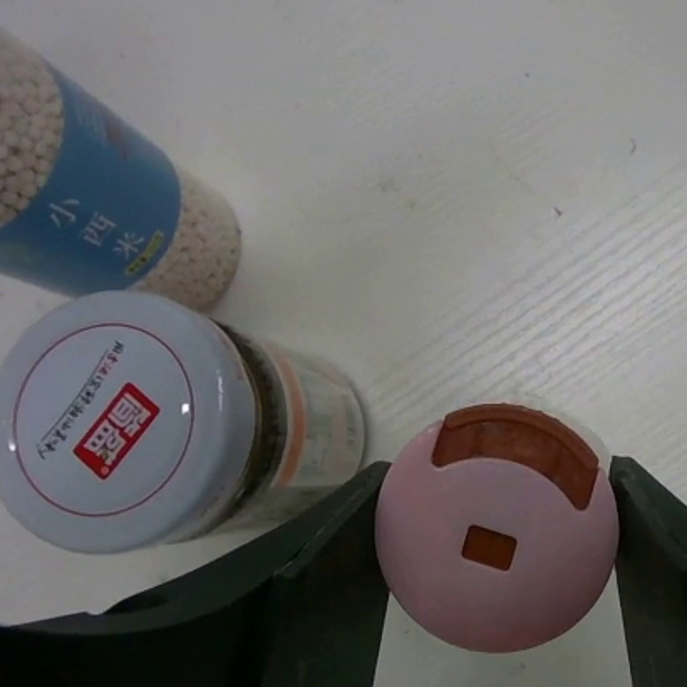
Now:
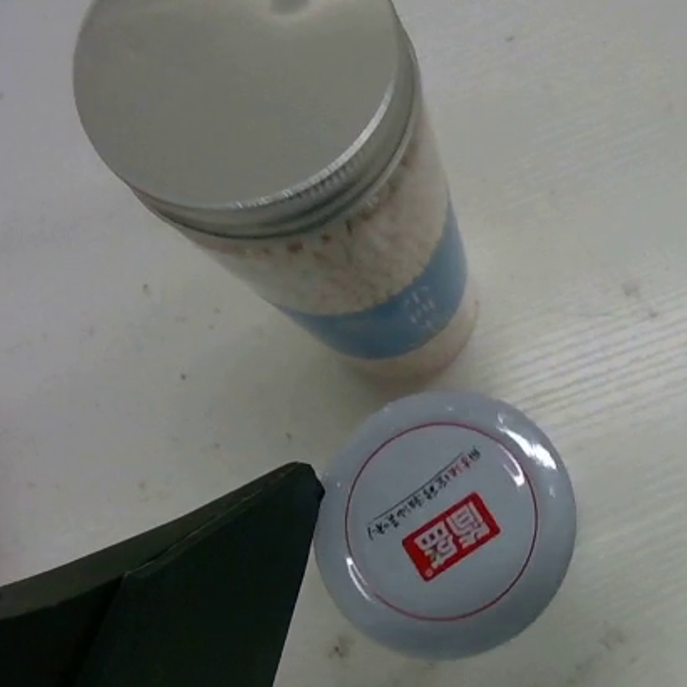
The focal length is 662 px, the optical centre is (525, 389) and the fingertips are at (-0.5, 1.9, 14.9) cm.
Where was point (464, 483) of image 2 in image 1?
[117, 377]
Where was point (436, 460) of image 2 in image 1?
[88, 362]
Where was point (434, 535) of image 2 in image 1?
[101, 435]
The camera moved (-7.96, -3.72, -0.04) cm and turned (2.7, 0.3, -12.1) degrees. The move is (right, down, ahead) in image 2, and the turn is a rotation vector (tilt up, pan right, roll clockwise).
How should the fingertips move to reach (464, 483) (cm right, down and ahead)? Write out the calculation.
In image 1: (117, 377)
Lens distortion: small
With the camera's turn undone = (117, 377) rotated by (-2.7, -0.3, 12.1) degrees = (122, 322)
Shift in x = 122 - 464 = -342 px
Pixels from centre = 122 - 525 = -403 px
Depth = (focal length * move right - pixels from centre * move ahead) / shift = (662 * (-7.96) - (-403) * (-0.04)) / (-342) = (-5269.52 - 16.12) / (-342) = -5285.64 / (-342) = 15.5 cm
Right of the camera = (x - centre x) * depth / focal length = (464 - 525) * 15.5 / 662 = -1.4 cm
Down from the camera = (y - centre y) * depth / focal length = (483 - 389) * 15.5 / 662 = 2.2 cm
Offset = (right, down, depth) - fingertips = (-1.4, 2.2, 15.5) - (-0.5, 1.9, 14.9) = (-0.9, 0.3, 0.6) cm
Would the fingertips close on that exact spot? yes
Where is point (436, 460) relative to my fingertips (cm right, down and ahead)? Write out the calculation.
In image 1: (88, 362)
Lens distortion: small
With the camera's turn undone = (88, 362) rotated by (-2.7, -0.3, 12.1) degrees = (97, 302)
Shift in x = 97 - 436 = -339 px
Pixels from centre = 97 - 525 = -428 px
Depth = (focal length * move right - pixels from centre * move ahead) / shift = (662 * (-7.96) - (-428) * (-0.04)) / (-339) = (-5269.52 - 17.12) / (-339) = -5286.64 / (-339) = 15.6 cm
Right of the camera = (x - centre x) * depth / focal length = (436 - 525) * 15.6 / 662 = -2.1 cm
Down from the camera = (y - centre y) * depth / focal length = (460 - 389) * 15.6 / 662 = 1.7 cm
Offset = (right, down, depth) - fingertips = (-2.1, 1.7, 15.6) - (-0.5, 1.9, 14.9) = (-1.6, -0.2, 0.7) cm
Would the fingertips close on that exact spot? maybe
